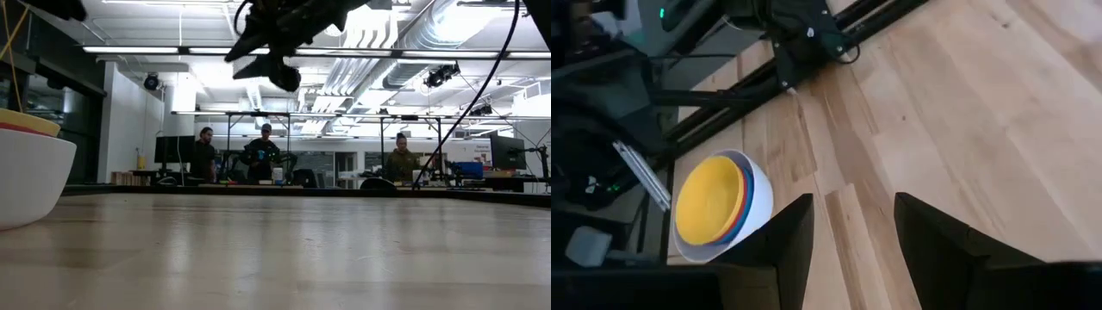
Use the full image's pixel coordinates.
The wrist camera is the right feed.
Only counting the approach direction, the yellow bowl @ (x=708, y=200) is forward of the fingertip plane by 25.1 cm.
Centering the claw on the white bowl @ (x=753, y=217) means moving it 11.3 cm to the left and 14.1 cm down.
I need to move sideways to line up with the yellow bowl @ (x=708, y=200), and the move is 19.0 cm to the left.
